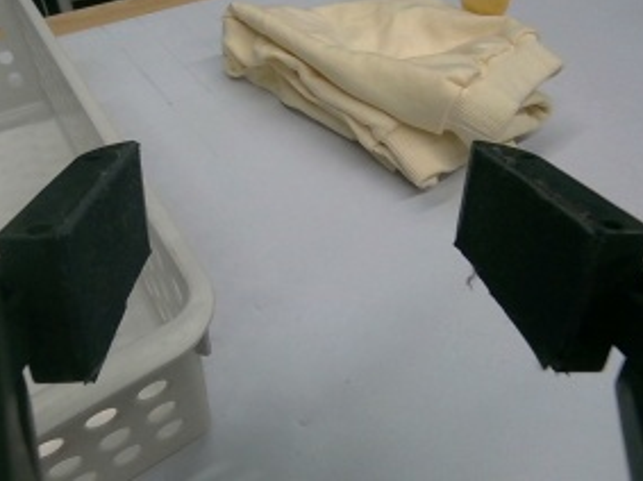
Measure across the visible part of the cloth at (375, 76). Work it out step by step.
True span ≈ 21.3 cm
Edge pixels: (223, 33), (540, 124)
Apparent span = sqrt((540 - 223)^2 + (124 - 33)^2) = 330 px
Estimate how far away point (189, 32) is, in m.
0.416
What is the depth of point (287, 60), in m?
0.303
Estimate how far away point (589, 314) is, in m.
0.078
